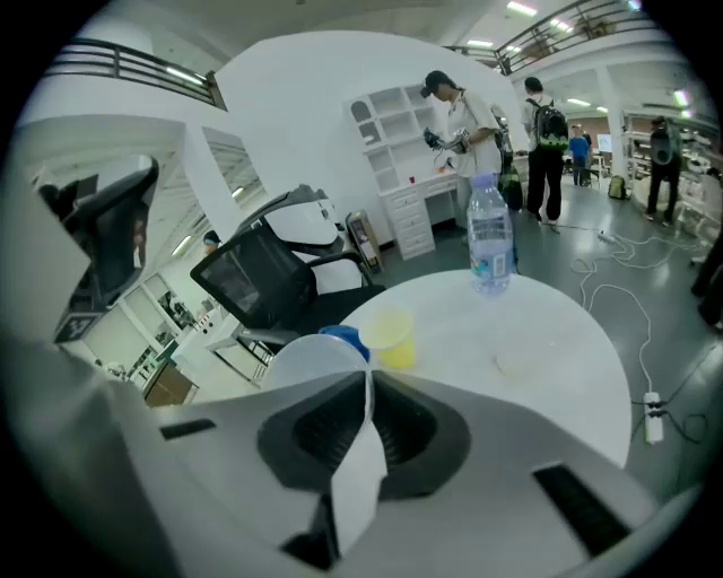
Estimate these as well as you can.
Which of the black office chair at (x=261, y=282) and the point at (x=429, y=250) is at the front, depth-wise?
The black office chair at (x=261, y=282)
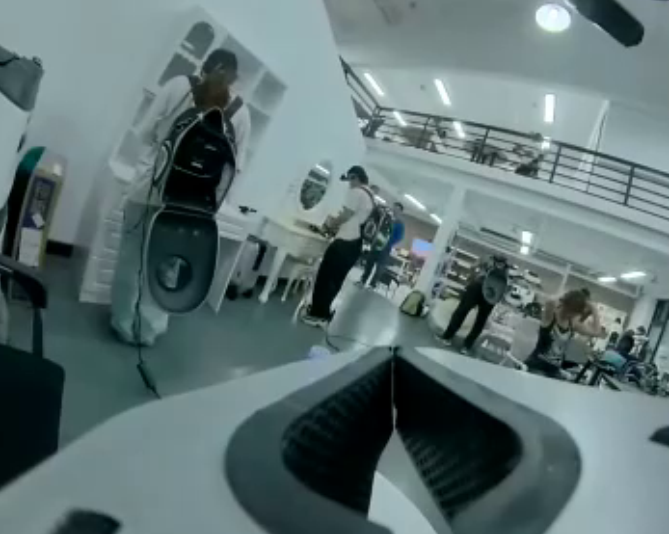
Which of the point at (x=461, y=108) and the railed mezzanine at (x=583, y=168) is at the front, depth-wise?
The railed mezzanine at (x=583, y=168)
